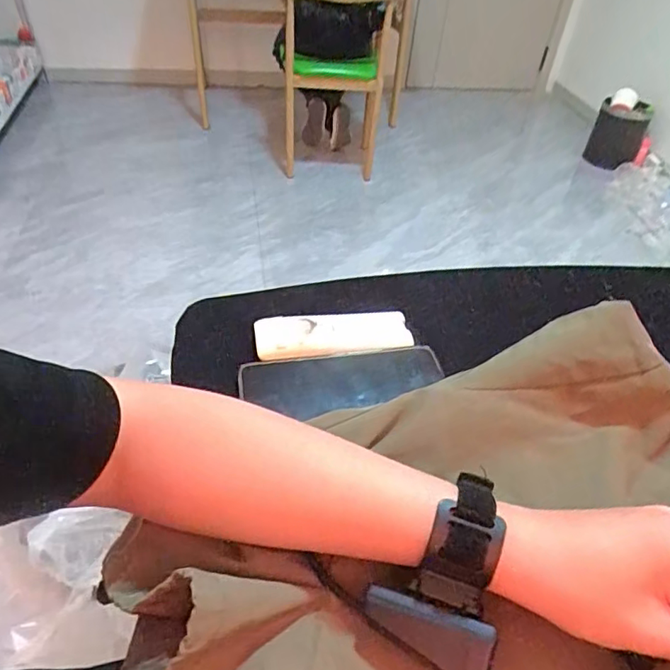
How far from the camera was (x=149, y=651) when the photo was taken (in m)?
0.300

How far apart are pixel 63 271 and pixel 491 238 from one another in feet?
4.833

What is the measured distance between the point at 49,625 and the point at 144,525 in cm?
67.4

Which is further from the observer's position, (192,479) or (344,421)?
(344,421)

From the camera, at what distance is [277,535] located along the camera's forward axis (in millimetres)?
319

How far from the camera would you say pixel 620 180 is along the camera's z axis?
7.903ft

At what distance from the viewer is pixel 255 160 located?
2.234 m

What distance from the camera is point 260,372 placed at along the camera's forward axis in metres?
0.433

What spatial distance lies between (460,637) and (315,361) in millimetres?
230

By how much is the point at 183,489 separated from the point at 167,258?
1.450 meters

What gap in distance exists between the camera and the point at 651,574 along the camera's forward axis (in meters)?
0.257

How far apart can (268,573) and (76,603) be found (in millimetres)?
617

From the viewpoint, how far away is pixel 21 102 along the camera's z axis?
6.098ft

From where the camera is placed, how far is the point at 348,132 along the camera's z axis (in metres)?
2.644

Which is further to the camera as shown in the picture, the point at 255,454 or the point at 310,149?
the point at 310,149

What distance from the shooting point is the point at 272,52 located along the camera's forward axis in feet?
6.949

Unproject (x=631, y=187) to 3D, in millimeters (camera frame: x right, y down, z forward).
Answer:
(1284, -640, 2356)

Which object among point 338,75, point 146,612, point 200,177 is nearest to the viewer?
point 146,612

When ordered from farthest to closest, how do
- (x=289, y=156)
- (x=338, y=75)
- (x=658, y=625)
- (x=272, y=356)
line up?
(x=289, y=156), (x=338, y=75), (x=272, y=356), (x=658, y=625)

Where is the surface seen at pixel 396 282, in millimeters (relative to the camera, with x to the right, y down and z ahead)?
(62, -53, 550)

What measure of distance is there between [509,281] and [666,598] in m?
0.360

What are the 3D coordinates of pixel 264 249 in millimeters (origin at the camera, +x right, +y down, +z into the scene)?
(-225, -273, 1737)
